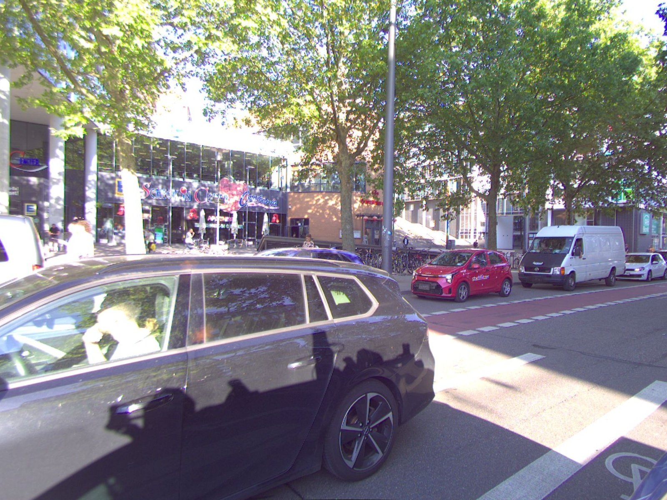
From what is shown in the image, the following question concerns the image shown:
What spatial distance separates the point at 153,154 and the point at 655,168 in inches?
1877

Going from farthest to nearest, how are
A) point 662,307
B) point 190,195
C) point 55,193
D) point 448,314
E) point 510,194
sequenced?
point 190,195 > point 510,194 > point 55,193 > point 662,307 > point 448,314

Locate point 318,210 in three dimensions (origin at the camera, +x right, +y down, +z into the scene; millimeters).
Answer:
(-1635, -4133, 45268)

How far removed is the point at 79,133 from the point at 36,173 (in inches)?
1108

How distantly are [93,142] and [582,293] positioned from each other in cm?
3668

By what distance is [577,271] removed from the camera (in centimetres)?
1531

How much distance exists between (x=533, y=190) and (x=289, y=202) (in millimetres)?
24965

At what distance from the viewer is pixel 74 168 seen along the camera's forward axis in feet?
115

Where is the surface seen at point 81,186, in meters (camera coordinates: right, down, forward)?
(-21.03, -5.13, 35.34)

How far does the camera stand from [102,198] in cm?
3627

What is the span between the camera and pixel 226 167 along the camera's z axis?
44745mm

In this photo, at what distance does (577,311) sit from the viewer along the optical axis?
9.52 metres

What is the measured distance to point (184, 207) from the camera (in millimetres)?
40270

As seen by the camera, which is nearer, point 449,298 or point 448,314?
point 448,314

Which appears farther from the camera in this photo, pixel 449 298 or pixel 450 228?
pixel 450 228

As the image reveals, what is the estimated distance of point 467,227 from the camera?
247 feet

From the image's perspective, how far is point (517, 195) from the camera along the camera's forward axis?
115ft

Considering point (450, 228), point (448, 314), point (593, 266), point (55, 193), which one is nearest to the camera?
point (448, 314)

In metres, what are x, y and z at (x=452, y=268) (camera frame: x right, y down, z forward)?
(3.33, 0.50, 11.42)

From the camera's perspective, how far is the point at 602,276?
54.9ft

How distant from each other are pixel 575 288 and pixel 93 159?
35981 mm

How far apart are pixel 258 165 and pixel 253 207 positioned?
775 cm

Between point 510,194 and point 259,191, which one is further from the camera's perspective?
point 259,191
